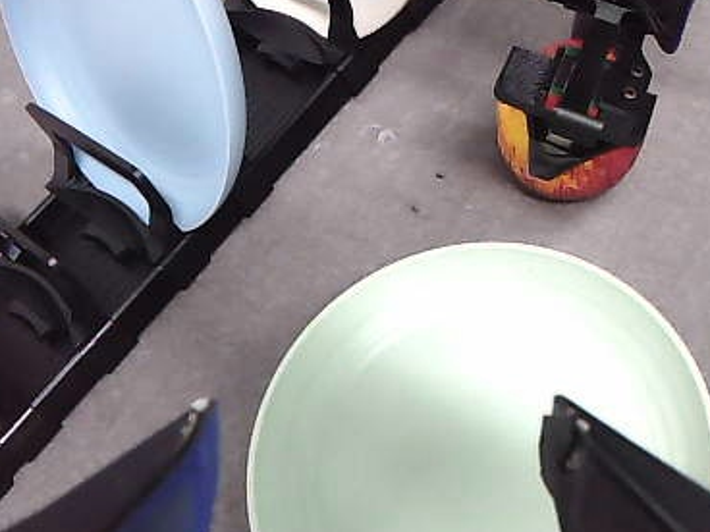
range to point (217, 369) - 46.5 cm
farther one between point (8, 168) and point (47, 106) - point (8, 168)
closest between point (558, 469) and point (595, 209) - point (558, 469)
point (47, 106) → point (595, 209) length - 31.8 cm
point (489, 191) depth estimate - 47.1 cm
3D distance between point (703, 106) and point (489, 191) - 12.0 cm
